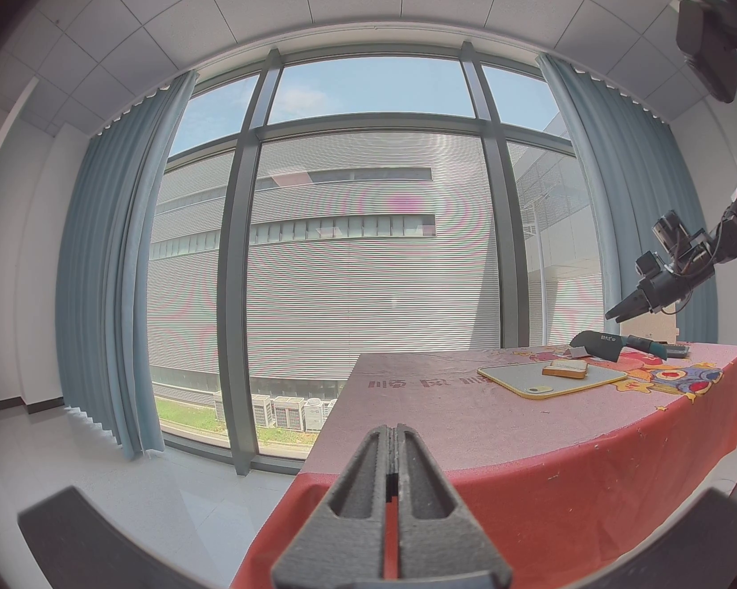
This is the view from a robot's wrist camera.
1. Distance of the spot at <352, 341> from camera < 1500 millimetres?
Yes
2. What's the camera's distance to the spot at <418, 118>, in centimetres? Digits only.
116.8
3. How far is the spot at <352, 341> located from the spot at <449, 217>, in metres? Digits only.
0.829
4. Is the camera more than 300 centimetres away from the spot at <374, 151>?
No
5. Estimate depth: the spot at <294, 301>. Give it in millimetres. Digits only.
1201
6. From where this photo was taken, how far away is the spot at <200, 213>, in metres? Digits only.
1.243
